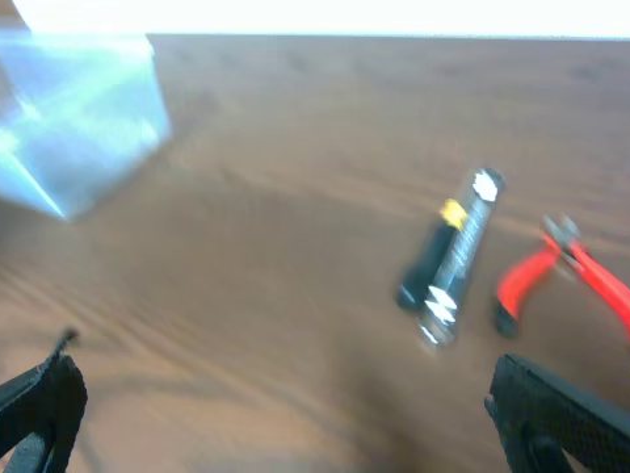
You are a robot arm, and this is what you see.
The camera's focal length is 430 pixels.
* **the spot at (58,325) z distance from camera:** 30.0 centimetres.
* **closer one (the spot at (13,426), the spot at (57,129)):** The spot at (13,426).
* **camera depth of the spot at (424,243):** 31.6 centimetres.
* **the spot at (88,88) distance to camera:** 35.0 centimetres.
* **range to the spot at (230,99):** 50.9 centimetres.
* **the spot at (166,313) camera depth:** 29.7 centimetres.
